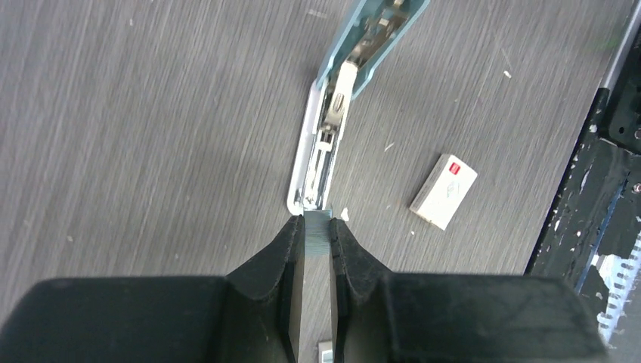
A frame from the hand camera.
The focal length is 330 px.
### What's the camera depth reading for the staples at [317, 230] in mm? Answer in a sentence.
It's about 141 millimetres away.

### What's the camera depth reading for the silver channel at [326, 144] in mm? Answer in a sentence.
It's about 226 millimetres away.

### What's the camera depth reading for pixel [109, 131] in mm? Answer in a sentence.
It's about 219 millimetres away.

